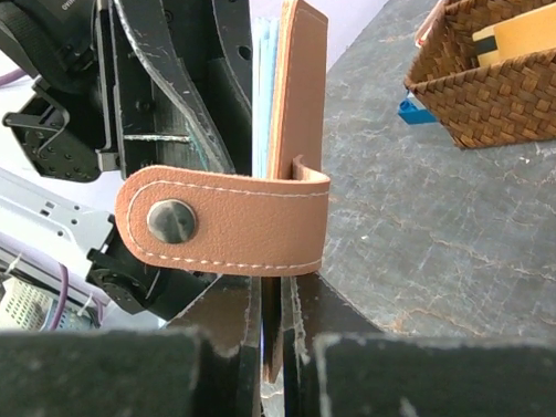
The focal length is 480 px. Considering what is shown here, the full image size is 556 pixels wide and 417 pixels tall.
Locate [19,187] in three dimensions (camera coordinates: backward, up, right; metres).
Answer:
(-0.484, 0.022, -0.263)

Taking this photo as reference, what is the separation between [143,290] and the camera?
520 mm

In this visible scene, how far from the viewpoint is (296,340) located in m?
0.074

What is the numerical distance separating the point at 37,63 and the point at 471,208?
314 millimetres

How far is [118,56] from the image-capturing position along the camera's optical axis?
22.1 cm

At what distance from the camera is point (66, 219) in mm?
496

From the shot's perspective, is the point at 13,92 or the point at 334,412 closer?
the point at 334,412

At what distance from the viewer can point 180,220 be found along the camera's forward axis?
3.81 inches

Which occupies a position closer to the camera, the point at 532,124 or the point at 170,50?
the point at 170,50

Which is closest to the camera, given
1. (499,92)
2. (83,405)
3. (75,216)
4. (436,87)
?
(83,405)

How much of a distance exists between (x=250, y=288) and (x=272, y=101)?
47 mm

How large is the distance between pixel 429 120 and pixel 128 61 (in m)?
0.321

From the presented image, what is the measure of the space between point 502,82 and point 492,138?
0.210 feet

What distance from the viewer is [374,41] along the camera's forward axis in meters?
0.676

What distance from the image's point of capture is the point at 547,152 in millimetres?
334

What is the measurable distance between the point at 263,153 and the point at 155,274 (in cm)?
43.6

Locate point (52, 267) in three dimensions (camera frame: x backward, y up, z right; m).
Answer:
(-0.835, -0.102, -0.393)

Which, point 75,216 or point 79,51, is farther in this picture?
point 75,216

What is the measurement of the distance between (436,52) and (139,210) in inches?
14.42

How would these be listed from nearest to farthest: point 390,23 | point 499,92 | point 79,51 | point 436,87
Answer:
point 79,51 → point 499,92 → point 436,87 → point 390,23

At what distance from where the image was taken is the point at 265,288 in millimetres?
103

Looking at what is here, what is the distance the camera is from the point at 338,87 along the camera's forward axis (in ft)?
2.212

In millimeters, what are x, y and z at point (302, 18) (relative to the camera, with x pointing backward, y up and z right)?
(-110, 45, 6)
